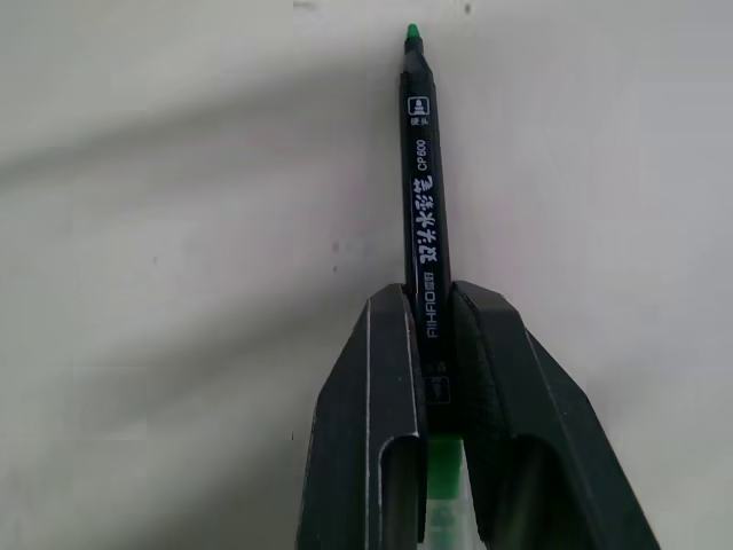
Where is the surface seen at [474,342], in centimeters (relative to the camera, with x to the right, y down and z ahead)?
(1.8, 1.1, 7.2)

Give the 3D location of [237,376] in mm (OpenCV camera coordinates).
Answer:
(-26, 21, 94)

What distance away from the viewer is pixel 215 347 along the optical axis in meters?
0.094

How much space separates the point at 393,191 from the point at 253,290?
4.0 centimetres

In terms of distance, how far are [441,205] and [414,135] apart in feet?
0.055

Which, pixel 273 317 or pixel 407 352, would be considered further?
pixel 273 317

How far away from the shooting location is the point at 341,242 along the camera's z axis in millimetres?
104

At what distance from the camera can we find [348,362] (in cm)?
6.9

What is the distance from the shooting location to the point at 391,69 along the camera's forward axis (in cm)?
11.2

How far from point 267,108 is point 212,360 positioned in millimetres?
58

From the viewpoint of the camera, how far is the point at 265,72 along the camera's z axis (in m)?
0.106

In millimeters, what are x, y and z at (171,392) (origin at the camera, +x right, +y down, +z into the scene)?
(-38, 24, 91)

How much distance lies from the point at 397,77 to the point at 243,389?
3.24 inches

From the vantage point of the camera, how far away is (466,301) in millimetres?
81

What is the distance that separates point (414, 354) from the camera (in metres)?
0.070

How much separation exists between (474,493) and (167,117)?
97 millimetres

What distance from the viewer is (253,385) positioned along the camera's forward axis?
3.71 inches

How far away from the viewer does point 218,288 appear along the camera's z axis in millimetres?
96

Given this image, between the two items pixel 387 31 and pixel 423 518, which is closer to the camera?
pixel 423 518

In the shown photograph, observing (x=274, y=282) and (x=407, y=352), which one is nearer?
(x=407, y=352)

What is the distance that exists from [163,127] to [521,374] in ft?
0.292
